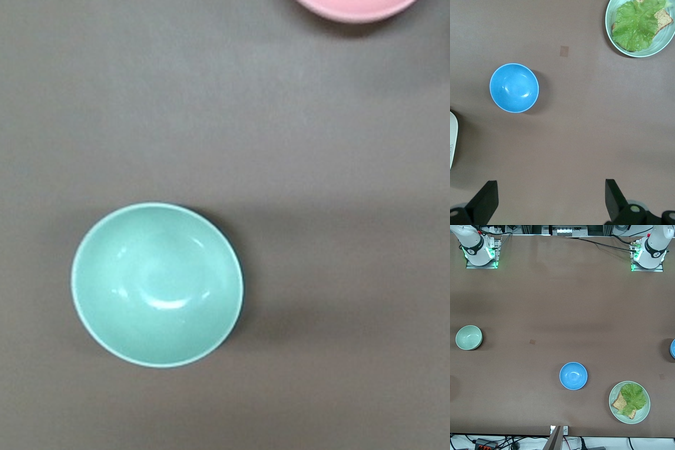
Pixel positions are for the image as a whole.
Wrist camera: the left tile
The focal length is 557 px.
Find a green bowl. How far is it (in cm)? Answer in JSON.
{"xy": [156, 283], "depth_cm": 48.1}
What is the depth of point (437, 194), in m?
0.47
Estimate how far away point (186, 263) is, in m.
0.48
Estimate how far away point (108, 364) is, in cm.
50.9
